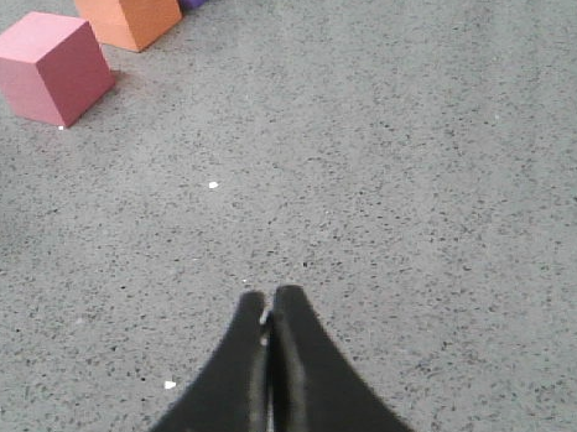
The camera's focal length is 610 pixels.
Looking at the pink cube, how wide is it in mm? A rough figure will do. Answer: 81 mm
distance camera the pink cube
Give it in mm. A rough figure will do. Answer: 429 mm
